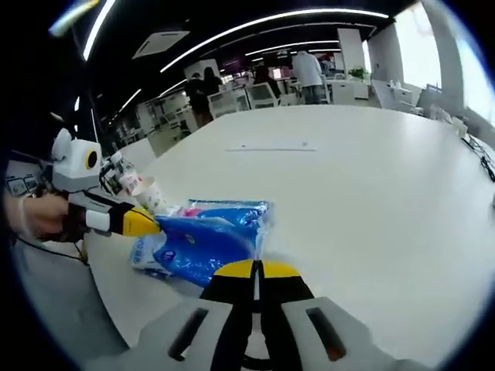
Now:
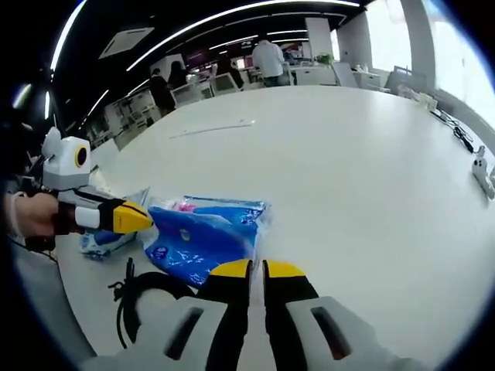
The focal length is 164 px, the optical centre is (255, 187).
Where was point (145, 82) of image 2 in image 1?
[178, 84]
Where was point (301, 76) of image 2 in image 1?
[337, 90]
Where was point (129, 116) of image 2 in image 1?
[162, 116]
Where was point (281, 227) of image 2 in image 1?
[365, 257]
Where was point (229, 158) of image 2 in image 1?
[307, 187]
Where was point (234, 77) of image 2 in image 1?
[272, 87]
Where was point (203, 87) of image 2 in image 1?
[239, 94]
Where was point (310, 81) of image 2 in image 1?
[345, 96]
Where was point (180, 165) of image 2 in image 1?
[253, 187]
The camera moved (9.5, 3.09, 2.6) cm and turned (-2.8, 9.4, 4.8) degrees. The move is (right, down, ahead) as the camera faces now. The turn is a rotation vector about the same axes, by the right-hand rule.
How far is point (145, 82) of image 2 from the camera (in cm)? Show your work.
In image 1: (178, 84)
Lens distortion: too large to triangulate
Depth ≈ 357.8 cm
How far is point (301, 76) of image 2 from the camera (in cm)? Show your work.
In image 1: (337, 90)
Lens distortion: too large to triangulate
Depth ≈ 226.3 cm
